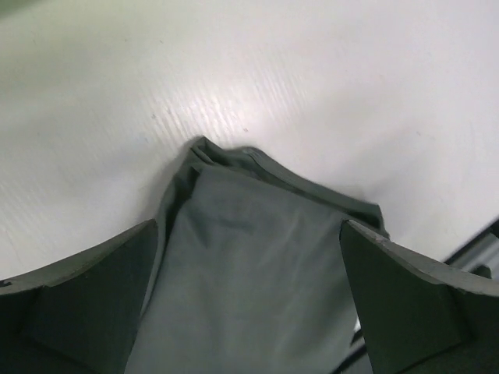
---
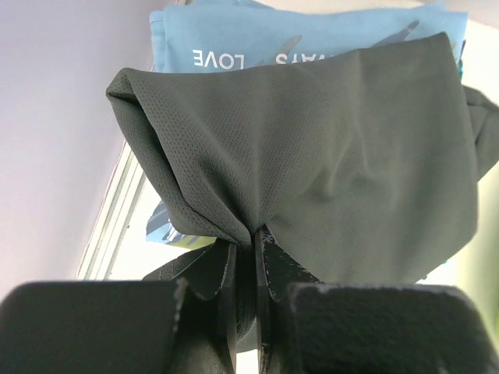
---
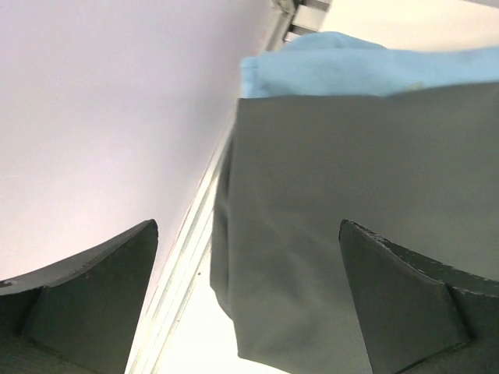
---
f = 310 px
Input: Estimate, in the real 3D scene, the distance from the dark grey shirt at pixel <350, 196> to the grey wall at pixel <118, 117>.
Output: Roughly 17.2 cm in a straight line.
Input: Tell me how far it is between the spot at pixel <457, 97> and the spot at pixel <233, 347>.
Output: They're about 30.2 cm apart.
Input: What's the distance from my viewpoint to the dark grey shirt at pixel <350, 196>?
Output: Somewhere near 19.2 cm.
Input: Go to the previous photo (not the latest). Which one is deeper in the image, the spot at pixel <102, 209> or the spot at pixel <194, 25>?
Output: I think the spot at pixel <102, 209>.
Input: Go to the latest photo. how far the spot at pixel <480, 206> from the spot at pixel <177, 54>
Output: About 23.2 cm.
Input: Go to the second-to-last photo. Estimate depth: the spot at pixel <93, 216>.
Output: About 39.5 cm from the camera.
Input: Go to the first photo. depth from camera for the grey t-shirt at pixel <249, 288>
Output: 27.0 cm from the camera.
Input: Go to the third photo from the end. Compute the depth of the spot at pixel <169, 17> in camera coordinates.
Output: The depth is 20.6 cm.
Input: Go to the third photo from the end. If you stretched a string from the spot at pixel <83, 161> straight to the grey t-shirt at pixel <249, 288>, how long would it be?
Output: Around 16.9 cm.
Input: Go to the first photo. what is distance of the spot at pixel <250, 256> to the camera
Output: I'd estimate 26.5 cm.
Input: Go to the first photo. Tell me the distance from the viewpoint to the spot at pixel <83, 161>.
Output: The camera is 20.9 cm from the spot at pixel <83, 161>.
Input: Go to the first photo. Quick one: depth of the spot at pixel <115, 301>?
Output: Its depth is about 10.1 cm.
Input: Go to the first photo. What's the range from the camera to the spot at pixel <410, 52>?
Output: Maybe 27.8 cm.
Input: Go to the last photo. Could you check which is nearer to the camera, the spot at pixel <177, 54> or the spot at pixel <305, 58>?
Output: That's the spot at pixel <305, 58>.
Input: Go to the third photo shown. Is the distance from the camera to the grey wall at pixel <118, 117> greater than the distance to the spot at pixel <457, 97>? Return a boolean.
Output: True
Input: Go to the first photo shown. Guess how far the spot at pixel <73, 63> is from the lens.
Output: 19.3 cm or so.
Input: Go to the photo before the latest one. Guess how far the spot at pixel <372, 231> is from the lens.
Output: Roughly 19.3 cm from the viewpoint.
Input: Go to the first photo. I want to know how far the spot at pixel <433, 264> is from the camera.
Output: It's about 8.8 cm away.
